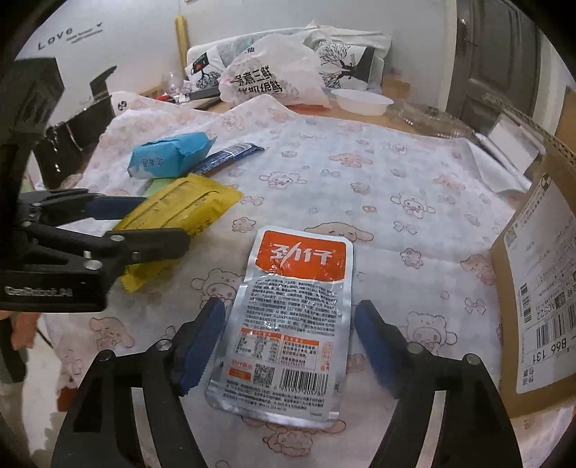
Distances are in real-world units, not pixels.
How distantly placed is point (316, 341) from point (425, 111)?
0.574 metres

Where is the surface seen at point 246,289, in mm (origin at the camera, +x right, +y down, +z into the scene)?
(-26, 28, 138)

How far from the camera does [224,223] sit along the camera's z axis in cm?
18.0

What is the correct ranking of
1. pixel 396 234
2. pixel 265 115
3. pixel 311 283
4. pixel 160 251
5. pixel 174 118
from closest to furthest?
1. pixel 160 251
2. pixel 311 283
3. pixel 396 234
4. pixel 265 115
5. pixel 174 118

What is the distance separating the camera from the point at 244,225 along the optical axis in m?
0.177

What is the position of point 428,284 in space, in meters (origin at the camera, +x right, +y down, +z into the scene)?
(0.100, 0.028, 0.133)

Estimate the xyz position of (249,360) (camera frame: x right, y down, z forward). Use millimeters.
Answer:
(-21, 63, 109)

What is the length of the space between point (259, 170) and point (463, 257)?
0.223 m

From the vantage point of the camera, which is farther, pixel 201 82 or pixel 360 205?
pixel 201 82

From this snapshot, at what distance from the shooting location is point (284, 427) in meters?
0.084

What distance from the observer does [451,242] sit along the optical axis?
0.157m

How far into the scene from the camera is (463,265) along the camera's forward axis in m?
0.140

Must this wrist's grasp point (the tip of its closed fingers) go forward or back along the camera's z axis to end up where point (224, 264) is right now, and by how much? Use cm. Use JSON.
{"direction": "forward", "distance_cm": 2.3}

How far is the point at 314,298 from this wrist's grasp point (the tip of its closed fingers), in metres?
0.016

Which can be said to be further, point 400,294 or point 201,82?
point 201,82

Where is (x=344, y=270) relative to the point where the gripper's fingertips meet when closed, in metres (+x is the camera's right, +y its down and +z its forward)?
(0.037, -0.020, 0.015)

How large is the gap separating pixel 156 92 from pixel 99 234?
2049 millimetres

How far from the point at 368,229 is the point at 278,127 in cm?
25.2

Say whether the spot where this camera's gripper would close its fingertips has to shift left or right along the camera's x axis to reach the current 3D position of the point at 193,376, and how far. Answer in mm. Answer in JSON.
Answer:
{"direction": "left", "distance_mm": 37}

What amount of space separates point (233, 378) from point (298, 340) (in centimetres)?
4.2

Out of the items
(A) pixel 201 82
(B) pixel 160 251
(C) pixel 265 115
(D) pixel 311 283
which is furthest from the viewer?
(A) pixel 201 82

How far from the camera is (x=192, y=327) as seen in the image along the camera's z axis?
0.085 meters

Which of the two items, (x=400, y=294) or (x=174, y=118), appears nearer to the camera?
(x=400, y=294)

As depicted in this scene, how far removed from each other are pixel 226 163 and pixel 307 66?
1.006 feet

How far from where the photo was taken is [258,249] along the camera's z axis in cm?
15.9

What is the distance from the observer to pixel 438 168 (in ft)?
0.797

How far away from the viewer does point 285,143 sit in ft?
0.918
